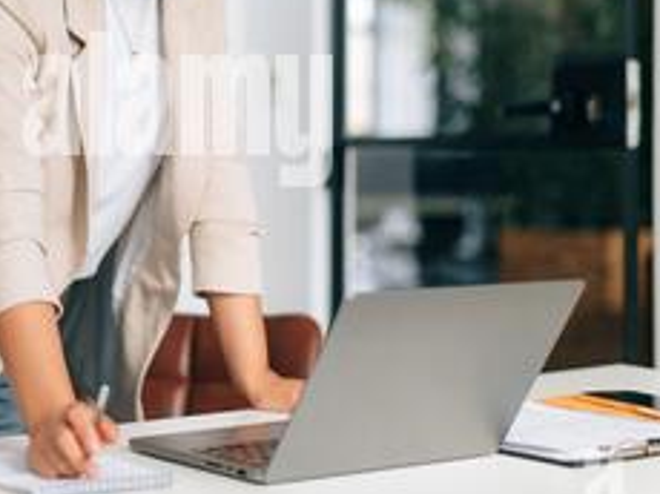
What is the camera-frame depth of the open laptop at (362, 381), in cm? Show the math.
Opposite edges: (131, 441), (533, 387)
Actual size across the view ≈ 35.8 cm
Size in the image = √((533 − 131)² + (441 − 387)²) = 406 px
Focal length ≈ 1680 px
Distance from the camera = focal length × actual size / size in the image = 1680 × 35.8 / 406 = 148.1 cm
